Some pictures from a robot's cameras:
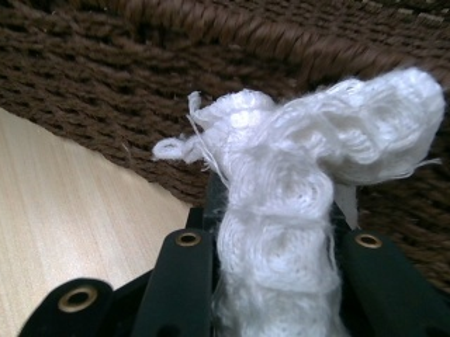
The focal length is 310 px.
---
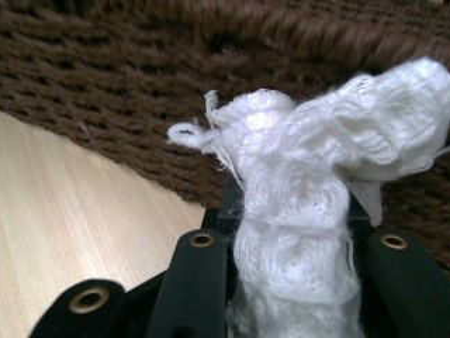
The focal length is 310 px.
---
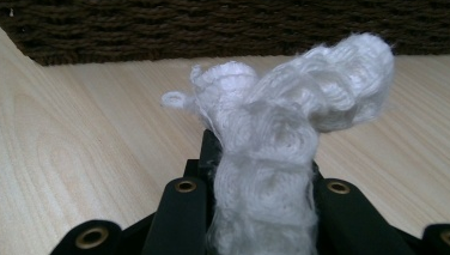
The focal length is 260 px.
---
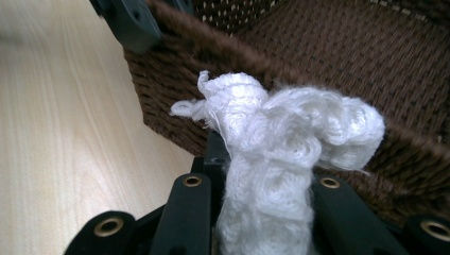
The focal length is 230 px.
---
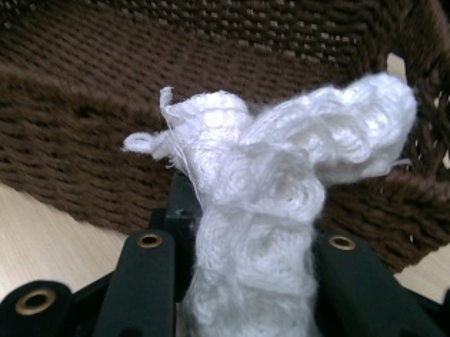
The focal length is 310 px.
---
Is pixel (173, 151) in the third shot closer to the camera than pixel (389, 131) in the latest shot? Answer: No
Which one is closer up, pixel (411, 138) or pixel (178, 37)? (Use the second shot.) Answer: pixel (411, 138)
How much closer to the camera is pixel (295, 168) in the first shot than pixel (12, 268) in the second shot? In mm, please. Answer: 103
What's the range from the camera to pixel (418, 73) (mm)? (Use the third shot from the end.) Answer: 221
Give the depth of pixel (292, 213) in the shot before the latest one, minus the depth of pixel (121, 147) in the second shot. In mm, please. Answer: -103
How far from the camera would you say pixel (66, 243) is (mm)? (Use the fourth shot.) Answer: 151
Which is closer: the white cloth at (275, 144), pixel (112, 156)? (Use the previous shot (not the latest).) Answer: white cloth at (275, 144)
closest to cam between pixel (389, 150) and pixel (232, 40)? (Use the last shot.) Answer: pixel (389, 150)
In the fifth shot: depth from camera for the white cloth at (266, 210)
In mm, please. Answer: 68
